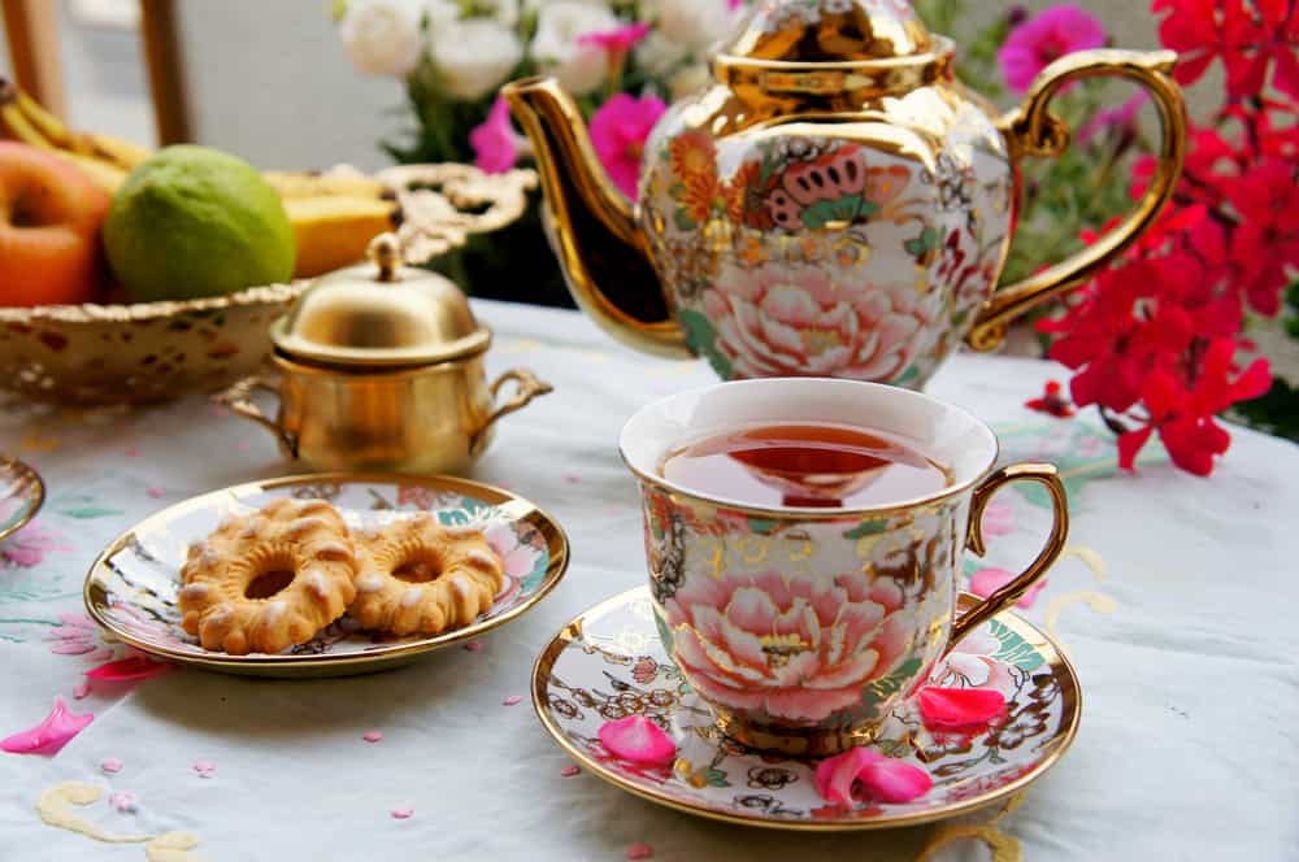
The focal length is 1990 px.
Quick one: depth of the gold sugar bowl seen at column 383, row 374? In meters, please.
0.690 meters
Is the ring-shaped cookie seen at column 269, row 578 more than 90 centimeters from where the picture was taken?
No
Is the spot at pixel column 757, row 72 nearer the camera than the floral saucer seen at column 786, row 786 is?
No
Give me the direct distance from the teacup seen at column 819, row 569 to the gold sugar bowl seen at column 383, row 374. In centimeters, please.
23.5 centimeters
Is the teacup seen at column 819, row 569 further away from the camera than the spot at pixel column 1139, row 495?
No
